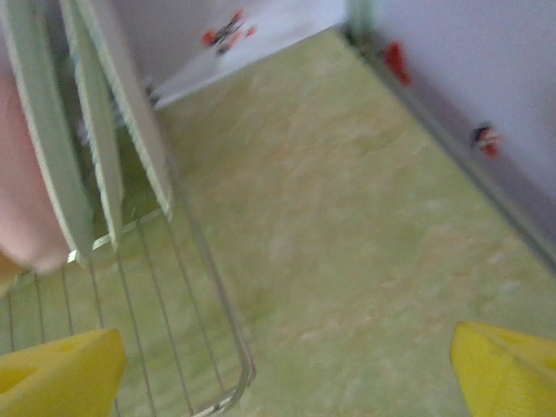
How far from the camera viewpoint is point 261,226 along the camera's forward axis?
358mm

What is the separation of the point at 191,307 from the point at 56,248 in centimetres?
13.0

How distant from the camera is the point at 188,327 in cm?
32.3

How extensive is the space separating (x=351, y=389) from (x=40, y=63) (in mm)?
319

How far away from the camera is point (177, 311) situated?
33.2cm

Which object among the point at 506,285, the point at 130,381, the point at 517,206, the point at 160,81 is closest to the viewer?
the point at 506,285

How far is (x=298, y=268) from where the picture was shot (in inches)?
12.94

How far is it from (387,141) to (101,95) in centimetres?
28.4

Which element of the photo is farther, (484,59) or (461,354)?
(484,59)

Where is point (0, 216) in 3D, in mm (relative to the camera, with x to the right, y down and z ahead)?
(-200, 5, 239)

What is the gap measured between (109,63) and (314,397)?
282 mm

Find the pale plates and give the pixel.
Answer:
(131,130)

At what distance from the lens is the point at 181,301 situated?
33.6 centimetres

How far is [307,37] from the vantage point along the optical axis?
47.9 cm

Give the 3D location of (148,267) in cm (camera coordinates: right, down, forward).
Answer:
(-14.2, 6.2, 36.1)

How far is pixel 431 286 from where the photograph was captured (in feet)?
0.977

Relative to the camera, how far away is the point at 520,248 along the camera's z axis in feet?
0.977
